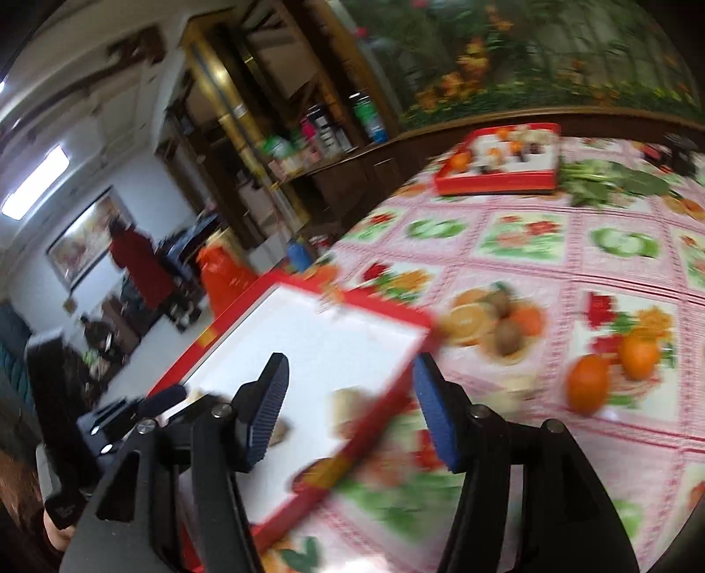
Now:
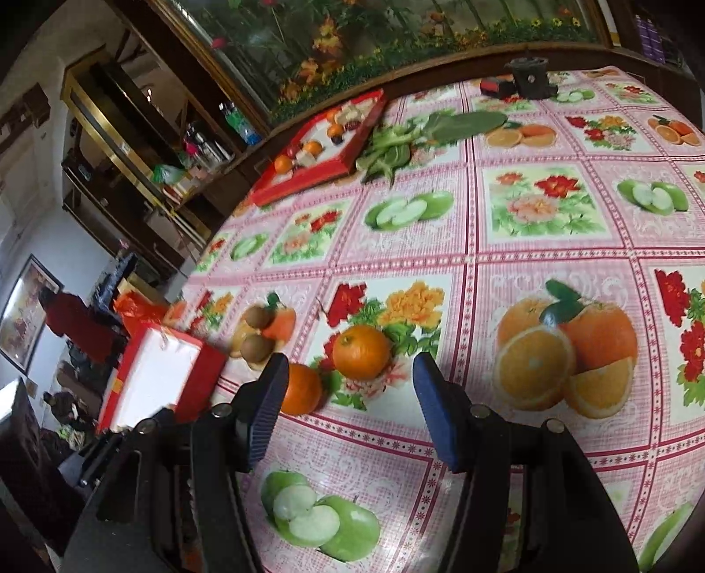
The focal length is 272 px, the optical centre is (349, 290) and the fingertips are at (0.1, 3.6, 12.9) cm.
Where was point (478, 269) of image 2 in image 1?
[687, 305]
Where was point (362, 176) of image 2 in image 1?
[569, 199]
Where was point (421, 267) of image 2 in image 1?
[653, 293]
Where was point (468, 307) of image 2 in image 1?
[687, 333]
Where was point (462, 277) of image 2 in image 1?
[680, 309]
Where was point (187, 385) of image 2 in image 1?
[408, 364]
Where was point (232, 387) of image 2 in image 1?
[461, 378]
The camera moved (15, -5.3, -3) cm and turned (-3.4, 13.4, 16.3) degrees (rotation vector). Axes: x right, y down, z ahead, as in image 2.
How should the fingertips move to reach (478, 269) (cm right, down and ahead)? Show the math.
In image 1: (687, 305)
Lens distortion: too large to triangulate
Depth ≈ 16.3 cm
Right of the camera ≈ 8.4 cm
Down from the camera ≈ -1.4 cm
Offset = (right, down, depth) − fingertips = (8.4, -1.4, 16.3) − (0.1, 3.6, 12.9) = (8.3, -5.0, 3.4) cm
Between the fingers? no
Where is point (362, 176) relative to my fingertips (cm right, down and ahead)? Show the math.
In image 1: (569, 199)
Lens distortion: too large to triangulate
Depth ≈ 31.8 cm
Right of the camera ≈ 1.7 cm
Down from the camera ≈ -14.2 cm
Offset = (right, down, depth) − fingertips = (1.7, -14.2, 31.8) − (0.1, 3.6, 12.9) = (1.6, -17.8, 18.9) cm
Between the fingers? no
